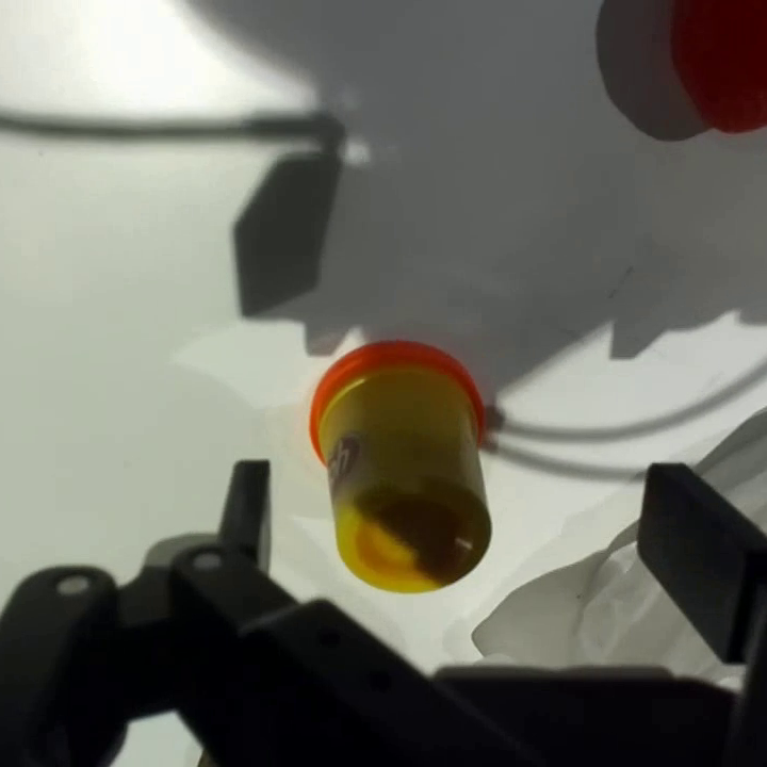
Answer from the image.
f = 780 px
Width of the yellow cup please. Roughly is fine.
About 4cm
